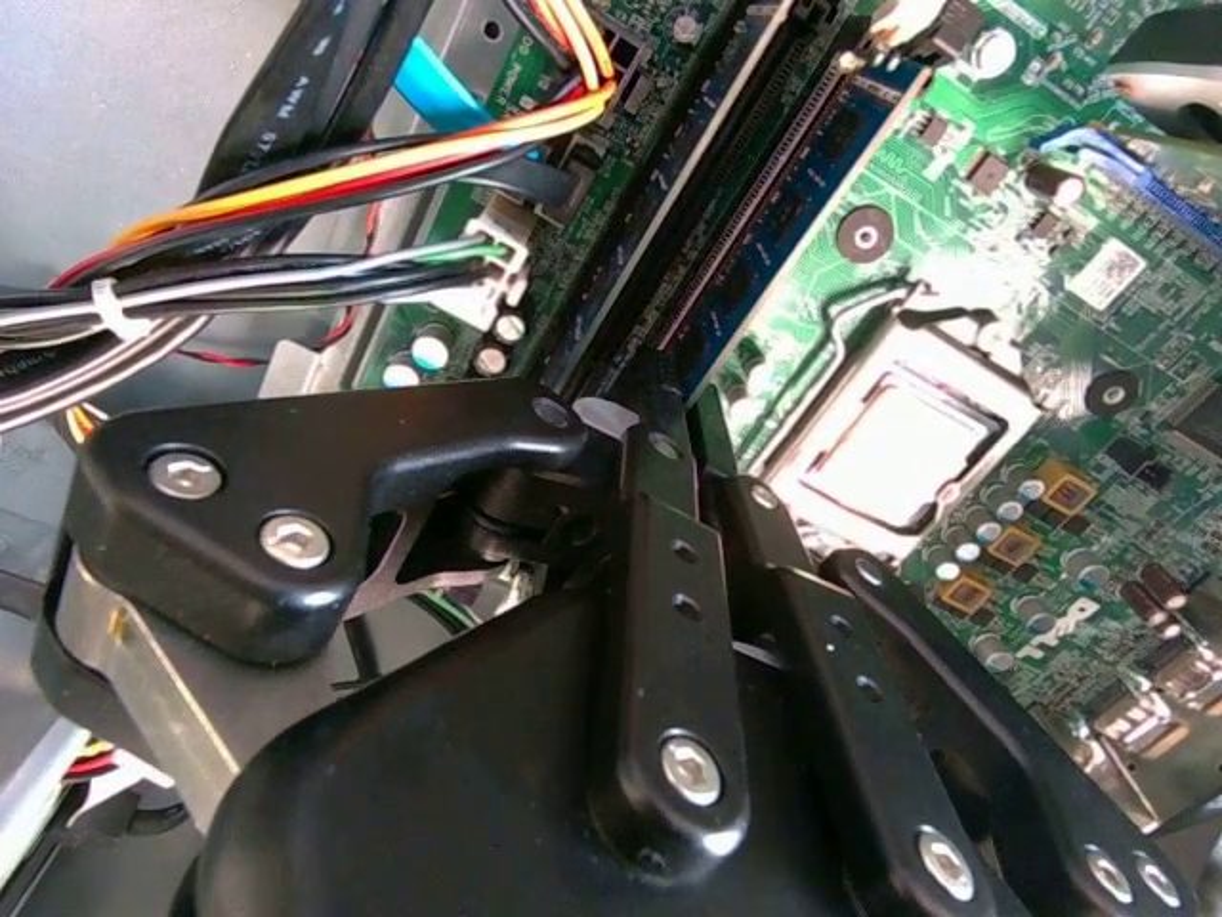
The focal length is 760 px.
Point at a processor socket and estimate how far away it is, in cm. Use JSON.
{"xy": [919, 419], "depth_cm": 17.4}
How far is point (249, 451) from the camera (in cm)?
8.0
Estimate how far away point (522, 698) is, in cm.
7.4
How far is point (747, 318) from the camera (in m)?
0.145
